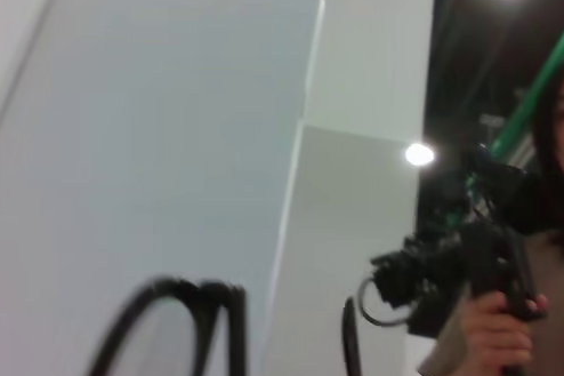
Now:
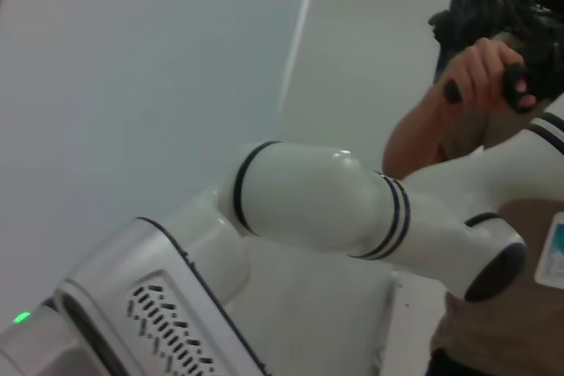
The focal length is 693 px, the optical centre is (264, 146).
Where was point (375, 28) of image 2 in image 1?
[340, 233]
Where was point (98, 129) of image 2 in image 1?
[53, 363]
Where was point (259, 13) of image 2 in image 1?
[235, 223]
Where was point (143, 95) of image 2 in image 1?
[106, 320]
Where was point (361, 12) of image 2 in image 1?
[325, 217]
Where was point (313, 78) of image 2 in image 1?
[281, 287]
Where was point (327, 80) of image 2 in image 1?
[295, 289]
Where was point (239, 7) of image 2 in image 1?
[213, 218]
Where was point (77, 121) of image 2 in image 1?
[28, 355]
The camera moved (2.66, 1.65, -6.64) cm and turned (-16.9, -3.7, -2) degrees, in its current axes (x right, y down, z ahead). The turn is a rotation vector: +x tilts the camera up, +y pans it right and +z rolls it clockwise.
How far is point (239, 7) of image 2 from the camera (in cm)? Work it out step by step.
Match in image 1: (213, 218)
Lens distortion: small
With the camera's turn undone = (213, 218) rotated by (16.9, 3.7, 2) degrees = (259, 11)
Parallax in x = 259 - 239 = 20 px
Pixels from centre = 259 - 264 = -5 px
Depth = (focal length · move right - pixels from centre · move ahead) / parallax = (693 · 2.66 - (-5) · (-6.64)) / 20 = (1843.38 - 33.2) / 20 = 1810.18 / 20 = 90.5 cm
